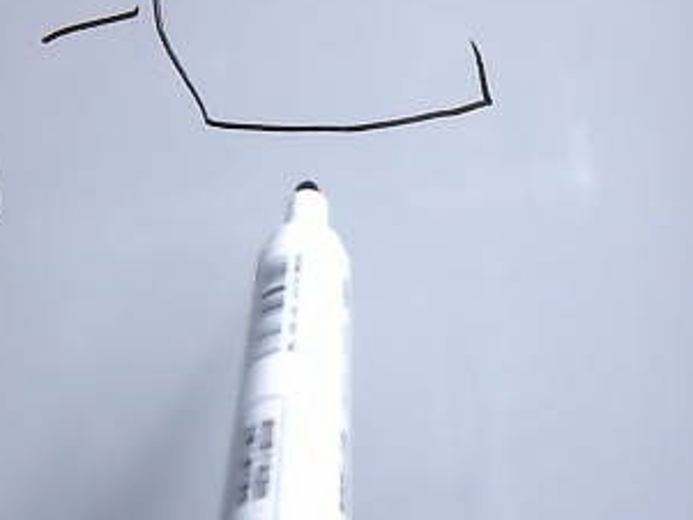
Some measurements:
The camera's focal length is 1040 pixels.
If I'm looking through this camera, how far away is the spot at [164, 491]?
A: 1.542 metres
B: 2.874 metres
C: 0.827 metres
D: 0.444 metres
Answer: D
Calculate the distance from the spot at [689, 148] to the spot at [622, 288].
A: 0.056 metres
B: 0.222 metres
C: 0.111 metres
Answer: A
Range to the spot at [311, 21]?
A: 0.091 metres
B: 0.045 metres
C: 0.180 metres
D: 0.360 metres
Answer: D
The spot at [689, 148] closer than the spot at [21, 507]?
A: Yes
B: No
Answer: A
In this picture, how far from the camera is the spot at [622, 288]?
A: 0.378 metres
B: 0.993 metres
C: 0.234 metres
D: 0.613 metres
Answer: A
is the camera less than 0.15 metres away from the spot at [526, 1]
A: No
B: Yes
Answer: A
